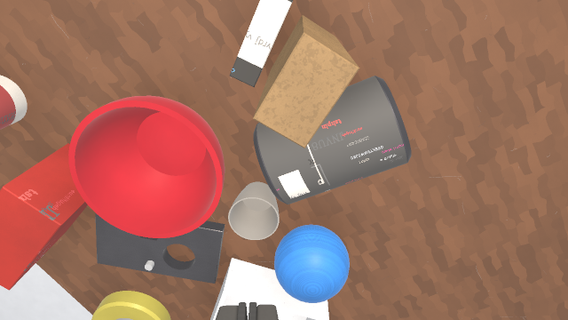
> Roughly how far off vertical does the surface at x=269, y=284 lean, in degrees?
0 degrees
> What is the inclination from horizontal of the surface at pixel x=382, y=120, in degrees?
25 degrees
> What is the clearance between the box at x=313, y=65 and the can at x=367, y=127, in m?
0.005 m
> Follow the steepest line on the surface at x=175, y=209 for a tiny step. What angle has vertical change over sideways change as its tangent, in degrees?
72 degrees
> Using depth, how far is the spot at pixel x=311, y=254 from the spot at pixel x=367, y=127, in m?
0.130 m
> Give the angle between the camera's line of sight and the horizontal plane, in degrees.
65 degrees
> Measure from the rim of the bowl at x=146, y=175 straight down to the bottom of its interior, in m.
0.063 m
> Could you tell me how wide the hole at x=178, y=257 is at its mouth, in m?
0.035 m
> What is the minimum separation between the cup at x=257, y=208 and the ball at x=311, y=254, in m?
0.016 m
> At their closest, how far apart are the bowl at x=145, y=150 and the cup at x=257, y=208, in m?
0.017 m
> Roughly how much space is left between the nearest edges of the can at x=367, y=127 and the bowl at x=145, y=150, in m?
0.028 m
